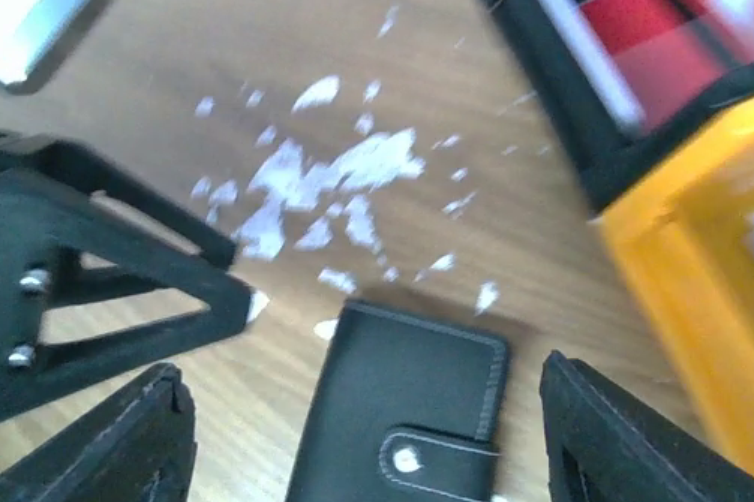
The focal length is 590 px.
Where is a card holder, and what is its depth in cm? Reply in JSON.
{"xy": [394, 468], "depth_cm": 21.6}
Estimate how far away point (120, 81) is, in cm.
38.0
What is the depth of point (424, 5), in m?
0.311
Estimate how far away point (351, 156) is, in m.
0.295
